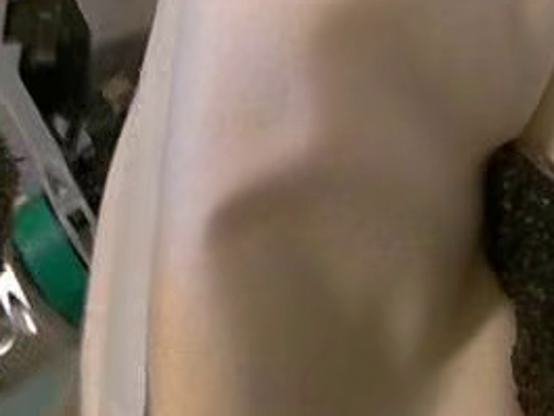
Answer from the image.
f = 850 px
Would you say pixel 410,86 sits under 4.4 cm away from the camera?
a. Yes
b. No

b

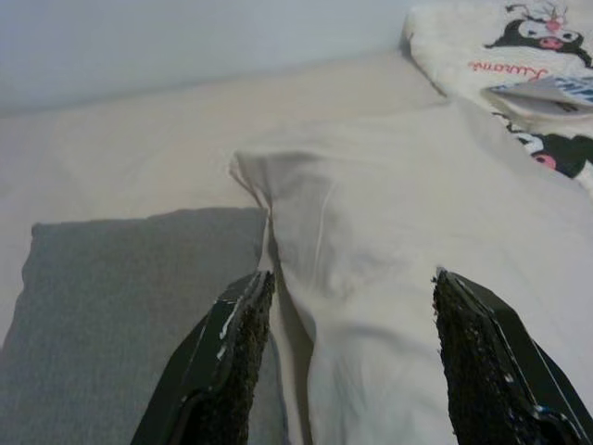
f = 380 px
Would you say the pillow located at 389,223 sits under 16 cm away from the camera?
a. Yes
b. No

b

